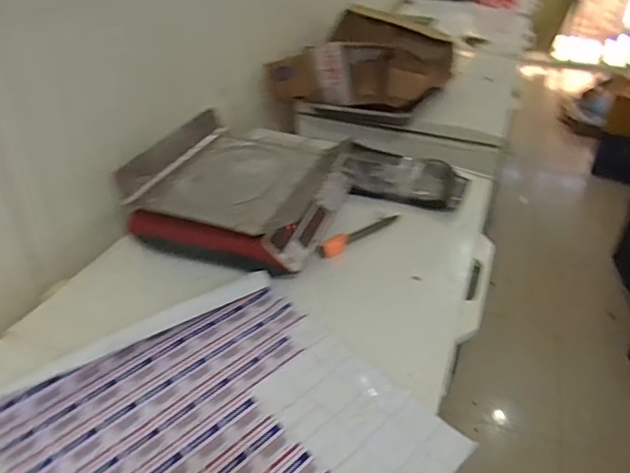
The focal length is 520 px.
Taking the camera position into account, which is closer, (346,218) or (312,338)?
(312,338)

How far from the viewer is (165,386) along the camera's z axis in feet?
2.43

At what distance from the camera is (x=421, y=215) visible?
3.608 ft

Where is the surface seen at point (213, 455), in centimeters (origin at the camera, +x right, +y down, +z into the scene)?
(-12.5, 27.1, 66.2)

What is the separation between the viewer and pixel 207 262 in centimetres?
94.8

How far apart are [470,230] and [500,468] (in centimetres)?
106.6

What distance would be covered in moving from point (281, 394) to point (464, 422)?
131.4 centimetres

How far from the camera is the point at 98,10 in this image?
842mm

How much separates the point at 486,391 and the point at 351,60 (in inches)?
51.08

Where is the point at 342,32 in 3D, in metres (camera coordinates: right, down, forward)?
(0.094, -0.692, 1.779)

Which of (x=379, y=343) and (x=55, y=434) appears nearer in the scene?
(x=55, y=434)

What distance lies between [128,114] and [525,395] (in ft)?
5.25

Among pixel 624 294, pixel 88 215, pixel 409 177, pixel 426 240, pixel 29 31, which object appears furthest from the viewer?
pixel 624 294

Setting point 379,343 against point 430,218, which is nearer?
point 379,343

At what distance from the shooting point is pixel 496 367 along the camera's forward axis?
6.226 feet

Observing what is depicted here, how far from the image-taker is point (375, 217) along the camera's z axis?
1080 millimetres

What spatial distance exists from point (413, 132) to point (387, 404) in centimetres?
100.7

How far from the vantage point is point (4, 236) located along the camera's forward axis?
834 millimetres

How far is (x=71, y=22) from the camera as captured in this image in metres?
0.82

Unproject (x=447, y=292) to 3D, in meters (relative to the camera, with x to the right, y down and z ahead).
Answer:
(0.238, 0.101, 0.925)

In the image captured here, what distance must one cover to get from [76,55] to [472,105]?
108.3 cm

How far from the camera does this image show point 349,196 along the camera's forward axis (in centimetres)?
111.8

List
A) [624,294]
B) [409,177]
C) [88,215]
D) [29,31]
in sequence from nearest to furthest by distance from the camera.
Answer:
[29,31], [88,215], [409,177], [624,294]
